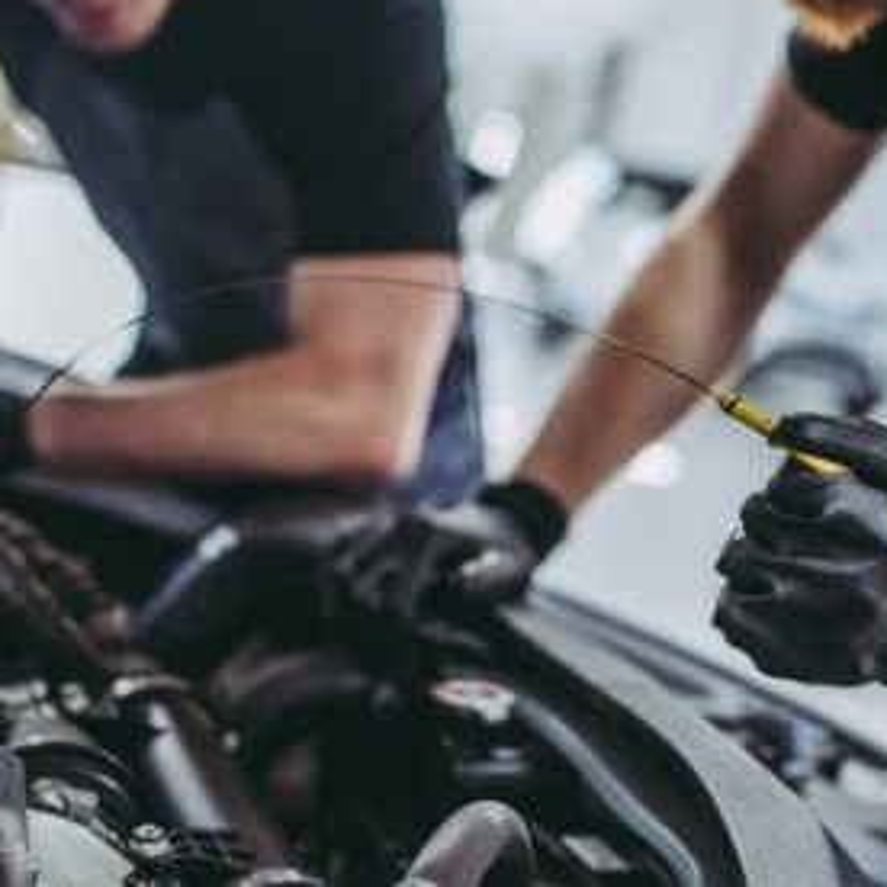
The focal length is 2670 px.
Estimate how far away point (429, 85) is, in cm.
191.6
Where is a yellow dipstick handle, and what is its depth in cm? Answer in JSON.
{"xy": [769, 425], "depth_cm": 114.9}
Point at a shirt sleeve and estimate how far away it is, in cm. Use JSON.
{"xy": [367, 123], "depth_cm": 189.4}
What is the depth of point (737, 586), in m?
1.174
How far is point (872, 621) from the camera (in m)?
1.140
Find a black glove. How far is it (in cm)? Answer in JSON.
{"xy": [869, 576], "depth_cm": 112.7}
